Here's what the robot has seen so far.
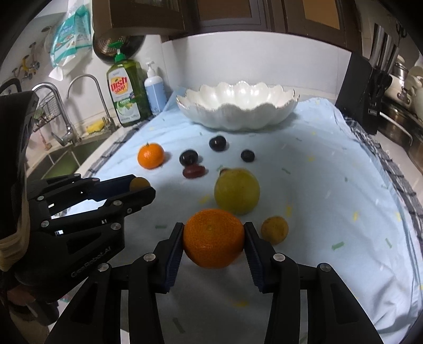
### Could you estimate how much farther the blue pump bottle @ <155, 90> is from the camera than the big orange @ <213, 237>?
325 millimeters

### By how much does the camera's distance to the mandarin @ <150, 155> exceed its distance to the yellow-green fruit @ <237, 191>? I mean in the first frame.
88 millimeters

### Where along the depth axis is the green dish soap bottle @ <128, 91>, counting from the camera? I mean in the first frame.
385 millimeters

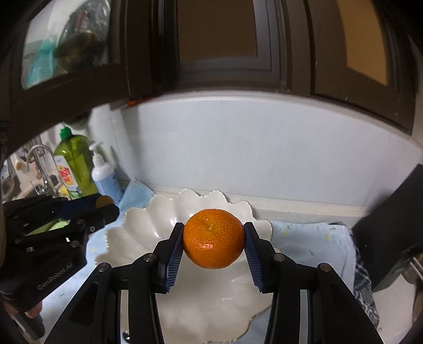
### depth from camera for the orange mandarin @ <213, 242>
94 millimeters

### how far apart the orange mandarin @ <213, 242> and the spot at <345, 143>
282 millimeters

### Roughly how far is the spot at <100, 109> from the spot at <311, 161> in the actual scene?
465 millimeters

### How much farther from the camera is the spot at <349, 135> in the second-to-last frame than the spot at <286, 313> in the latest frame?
240 millimeters

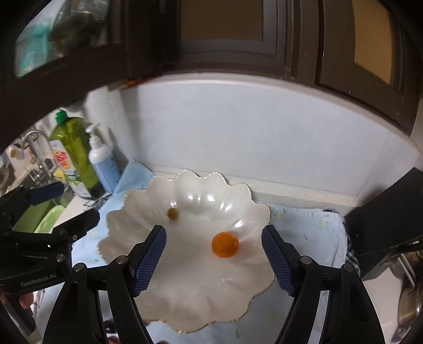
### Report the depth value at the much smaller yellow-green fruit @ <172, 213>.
314 millimeters

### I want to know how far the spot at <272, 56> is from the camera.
271 millimeters

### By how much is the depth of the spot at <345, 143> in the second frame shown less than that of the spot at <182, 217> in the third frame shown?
111 millimeters

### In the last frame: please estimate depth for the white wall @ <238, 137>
280 millimeters

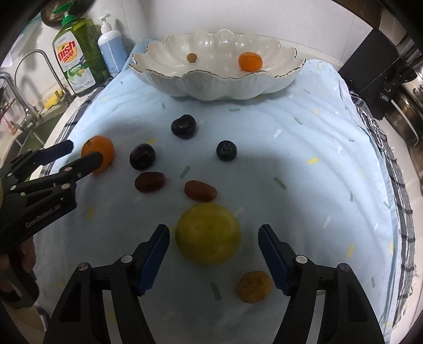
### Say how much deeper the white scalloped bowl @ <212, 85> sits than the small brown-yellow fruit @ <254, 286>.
54 millimeters

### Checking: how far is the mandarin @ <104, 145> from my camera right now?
154 millimeters

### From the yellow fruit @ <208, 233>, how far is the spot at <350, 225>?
161 millimeters

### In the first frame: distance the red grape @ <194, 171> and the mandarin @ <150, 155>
79 millimeters

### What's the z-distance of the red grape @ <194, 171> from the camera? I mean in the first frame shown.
221 millimeters

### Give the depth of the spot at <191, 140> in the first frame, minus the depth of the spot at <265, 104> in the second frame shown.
87 millimeters

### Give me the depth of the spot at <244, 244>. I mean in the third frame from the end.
106 millimeters

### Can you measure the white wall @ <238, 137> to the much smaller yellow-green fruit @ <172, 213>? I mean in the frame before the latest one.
192 millimeters

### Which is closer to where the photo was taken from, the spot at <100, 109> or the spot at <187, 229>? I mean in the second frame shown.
the spot at <187, 229>

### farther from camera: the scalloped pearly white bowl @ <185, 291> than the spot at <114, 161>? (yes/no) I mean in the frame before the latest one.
no

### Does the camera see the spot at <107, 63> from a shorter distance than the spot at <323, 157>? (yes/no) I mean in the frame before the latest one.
yes

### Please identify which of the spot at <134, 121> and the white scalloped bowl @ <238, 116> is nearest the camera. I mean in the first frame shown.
the white scalloped bowl @ <238, 116>

